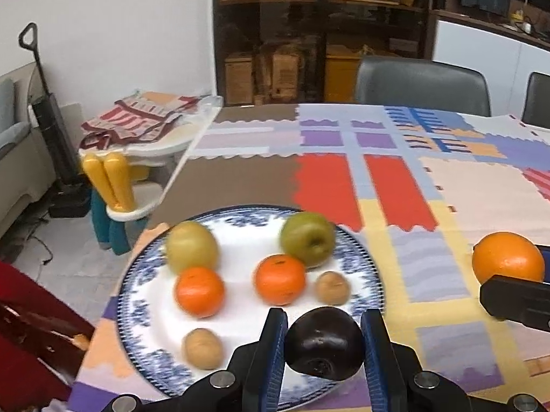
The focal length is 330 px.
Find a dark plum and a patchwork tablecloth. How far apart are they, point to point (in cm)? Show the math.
Dark plum: pixel (324, 342), depth ≈ 10.3 cm
Patchwork tablecloth: pixel (489, 203), depth ≈ 39.6 cm
Difference across the image ≈ 23.0 cm
Depth difference = 39.6 − 10.3 = 29.3 cm
Distance = √(difference across the image² + depth difference²) = √(23.0² + 29.3²) = 37.2 cm
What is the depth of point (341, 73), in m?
1.198
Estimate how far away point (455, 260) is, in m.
0.309
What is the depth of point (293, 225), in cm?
26.7
